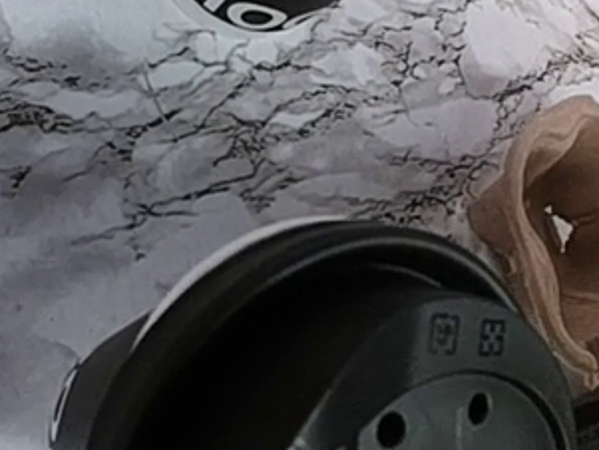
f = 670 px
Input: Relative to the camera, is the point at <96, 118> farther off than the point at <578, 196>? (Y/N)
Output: N
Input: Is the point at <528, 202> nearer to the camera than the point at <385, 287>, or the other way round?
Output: The point at <385, 287>
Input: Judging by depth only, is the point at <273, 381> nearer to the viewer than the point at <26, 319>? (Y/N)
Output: Y
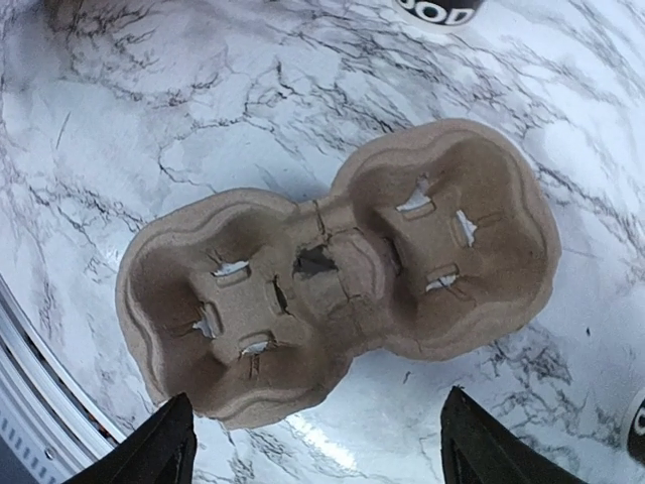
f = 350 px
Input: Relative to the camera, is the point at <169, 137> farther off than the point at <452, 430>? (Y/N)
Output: Y
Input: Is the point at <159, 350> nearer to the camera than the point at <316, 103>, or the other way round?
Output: The point at <159, 350>
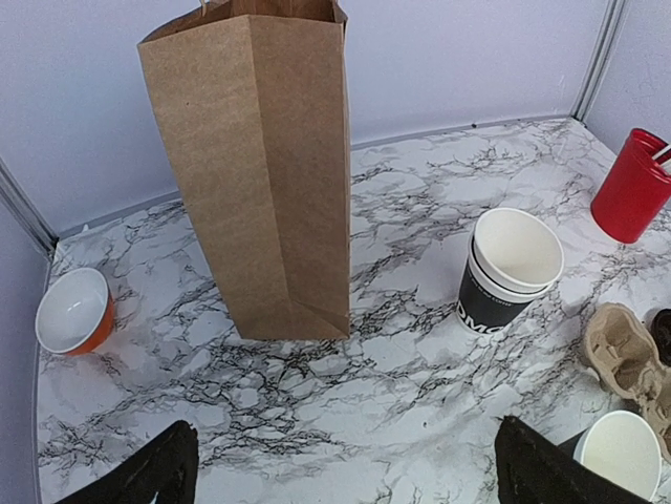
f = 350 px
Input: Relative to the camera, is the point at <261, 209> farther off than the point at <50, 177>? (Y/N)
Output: N
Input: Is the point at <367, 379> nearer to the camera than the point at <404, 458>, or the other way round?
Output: The point at <404, 458>
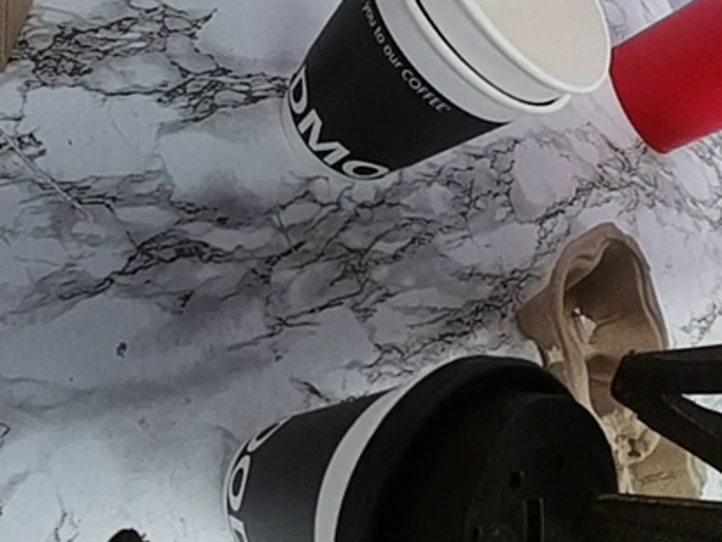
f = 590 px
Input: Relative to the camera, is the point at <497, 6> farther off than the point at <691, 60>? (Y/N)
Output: N
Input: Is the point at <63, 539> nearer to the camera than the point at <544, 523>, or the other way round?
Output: The point at <544, 523>
